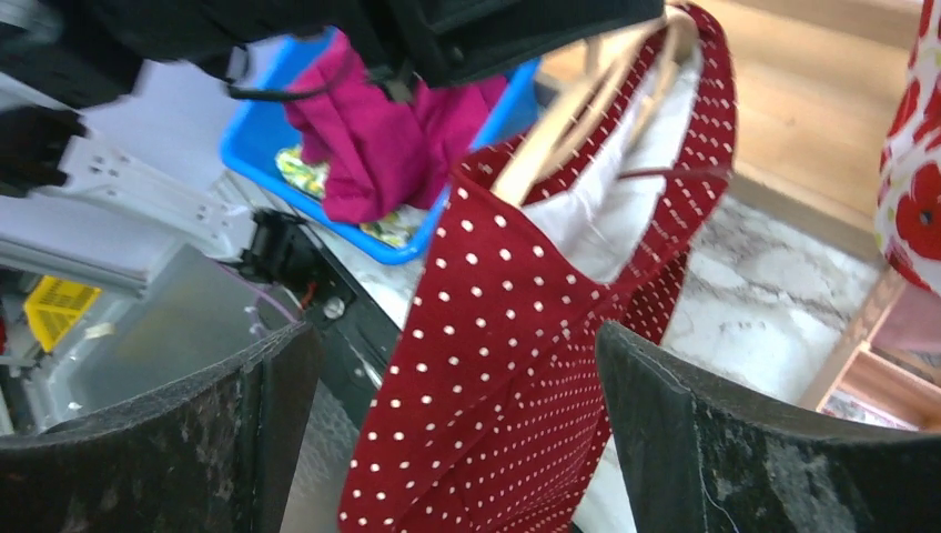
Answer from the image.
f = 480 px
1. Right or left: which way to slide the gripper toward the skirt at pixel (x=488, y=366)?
Right
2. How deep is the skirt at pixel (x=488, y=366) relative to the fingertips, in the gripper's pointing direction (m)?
0.013 m
